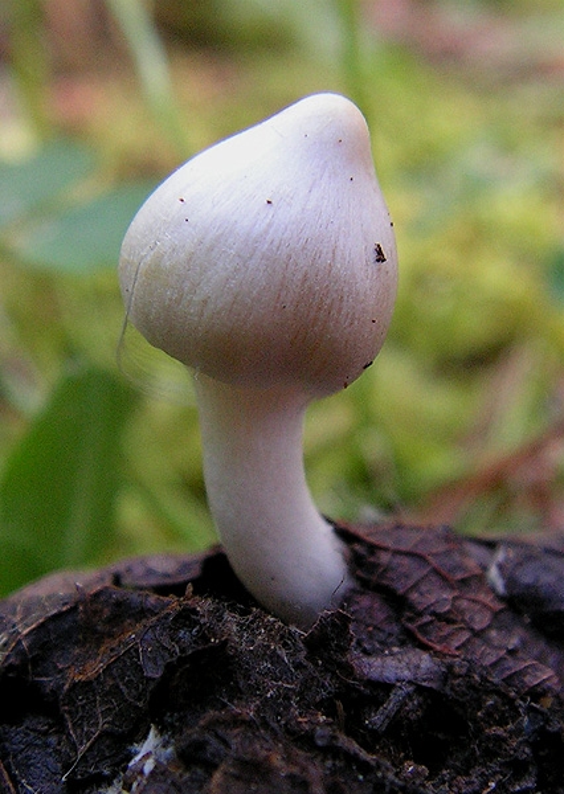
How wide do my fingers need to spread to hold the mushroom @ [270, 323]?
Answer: 1.3 cm.
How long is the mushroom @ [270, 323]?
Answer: 2.6 cm.
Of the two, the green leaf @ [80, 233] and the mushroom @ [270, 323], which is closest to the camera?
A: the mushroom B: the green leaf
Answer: A
